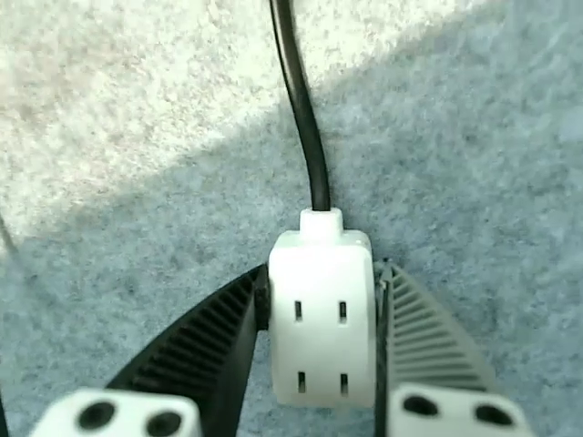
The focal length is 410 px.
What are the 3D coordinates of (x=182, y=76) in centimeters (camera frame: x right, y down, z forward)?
(-2.9, -3.7, 10.8)

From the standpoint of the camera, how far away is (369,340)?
11.1 cm

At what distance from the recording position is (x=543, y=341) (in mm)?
142

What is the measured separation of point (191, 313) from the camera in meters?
0.103

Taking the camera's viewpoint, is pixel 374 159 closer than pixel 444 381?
No

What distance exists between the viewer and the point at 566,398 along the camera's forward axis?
15.2 centimetres

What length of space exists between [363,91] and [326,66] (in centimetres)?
1.2

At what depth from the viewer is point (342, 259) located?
108mm

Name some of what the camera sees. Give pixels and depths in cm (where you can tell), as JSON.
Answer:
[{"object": "black cord", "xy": [305, 127]}, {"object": "white outlet socket", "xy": [321, 310], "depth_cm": 11.2}]

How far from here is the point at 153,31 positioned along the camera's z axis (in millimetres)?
104

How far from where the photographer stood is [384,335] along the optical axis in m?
0.097

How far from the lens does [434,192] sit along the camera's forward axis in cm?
12.0

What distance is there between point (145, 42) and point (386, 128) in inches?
2.62

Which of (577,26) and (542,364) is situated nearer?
(577,26)

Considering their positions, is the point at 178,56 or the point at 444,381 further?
the point at 178,56

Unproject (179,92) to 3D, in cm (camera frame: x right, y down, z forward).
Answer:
(-3.0, -3.3, 11.0)

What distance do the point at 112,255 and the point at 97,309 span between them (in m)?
0.023

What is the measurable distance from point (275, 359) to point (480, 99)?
91 mm
